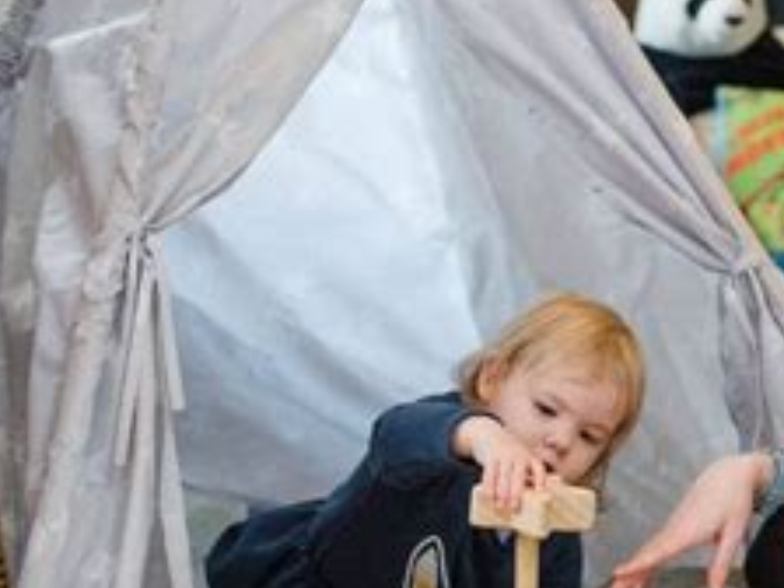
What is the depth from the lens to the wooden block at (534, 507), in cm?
215.6
